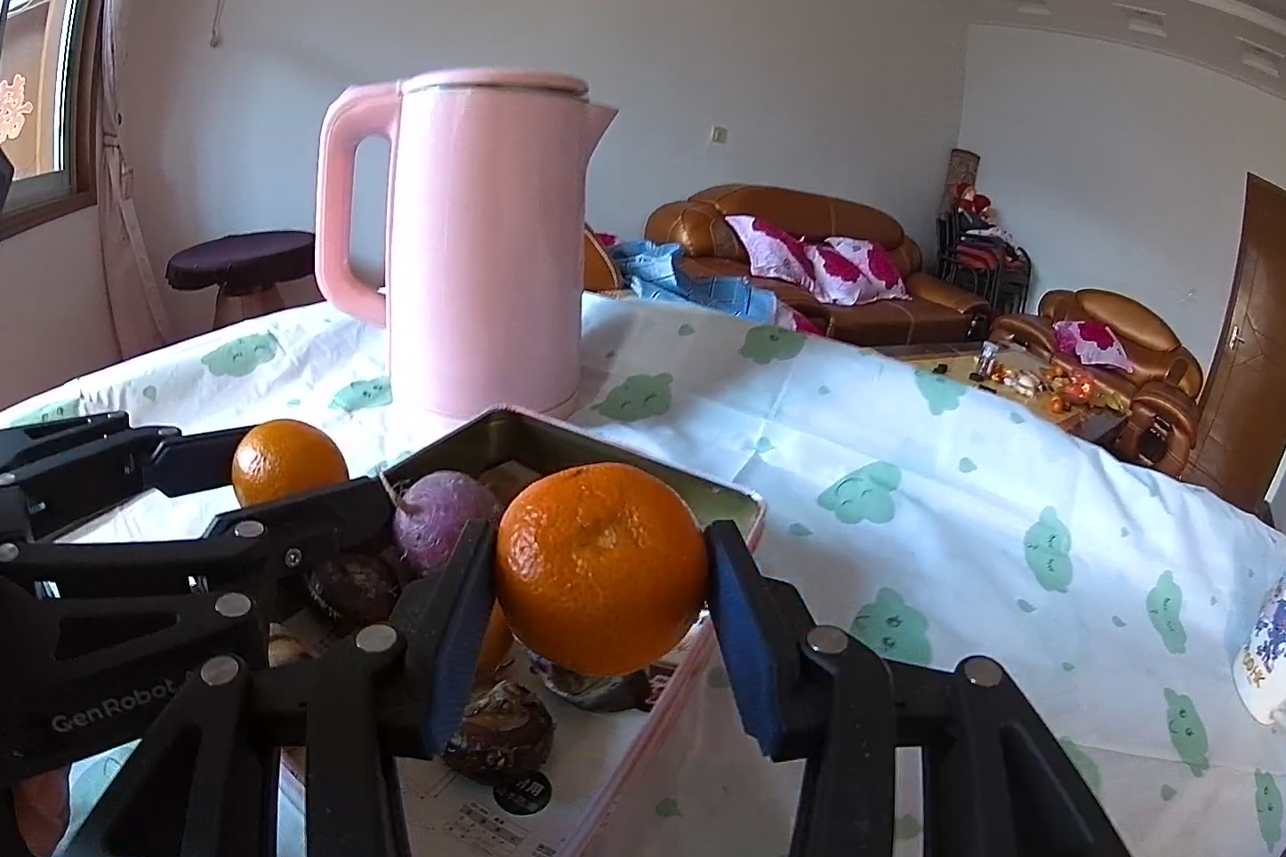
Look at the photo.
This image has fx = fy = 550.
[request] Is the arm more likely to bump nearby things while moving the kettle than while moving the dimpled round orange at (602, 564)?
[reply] Yes.
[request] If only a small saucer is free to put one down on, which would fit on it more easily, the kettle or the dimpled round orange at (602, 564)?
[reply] The dimpled round orange.
